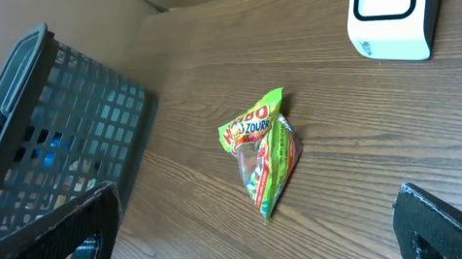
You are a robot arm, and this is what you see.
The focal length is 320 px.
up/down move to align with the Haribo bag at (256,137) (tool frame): down: 18 cm
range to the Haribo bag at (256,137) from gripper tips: 34 cm
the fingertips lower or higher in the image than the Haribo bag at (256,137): lower
